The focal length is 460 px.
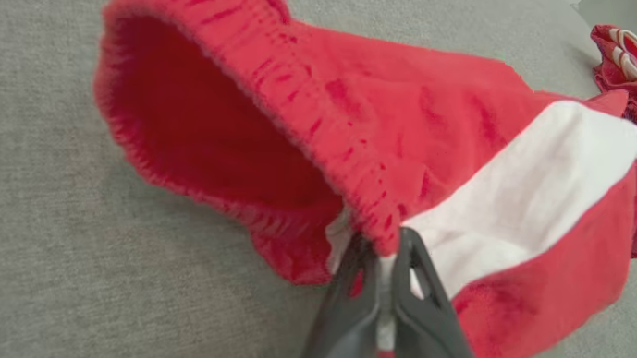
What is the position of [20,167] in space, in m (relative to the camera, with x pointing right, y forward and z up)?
(-0.083, 0.135, 0.003)

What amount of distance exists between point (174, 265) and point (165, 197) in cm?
2.3

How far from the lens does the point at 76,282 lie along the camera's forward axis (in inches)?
4.96

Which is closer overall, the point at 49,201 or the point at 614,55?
the point at 49,201

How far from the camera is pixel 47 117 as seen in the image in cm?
14.6

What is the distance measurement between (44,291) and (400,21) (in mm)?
237

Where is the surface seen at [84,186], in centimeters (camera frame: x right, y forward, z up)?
(-6.8, 14.0, -0.3)

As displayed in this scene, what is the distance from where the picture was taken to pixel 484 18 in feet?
1.180

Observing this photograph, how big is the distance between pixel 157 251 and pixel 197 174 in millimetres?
27

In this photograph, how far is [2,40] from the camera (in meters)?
0.152

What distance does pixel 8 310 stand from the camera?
116 mm

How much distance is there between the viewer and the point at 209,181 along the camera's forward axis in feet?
0.443

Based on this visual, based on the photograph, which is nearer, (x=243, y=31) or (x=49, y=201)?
(x=243, y=31)

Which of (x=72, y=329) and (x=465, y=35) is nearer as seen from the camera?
(x=72, y=329)

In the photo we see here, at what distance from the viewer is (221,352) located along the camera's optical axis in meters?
0.134

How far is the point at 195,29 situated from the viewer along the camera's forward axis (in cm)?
8.4
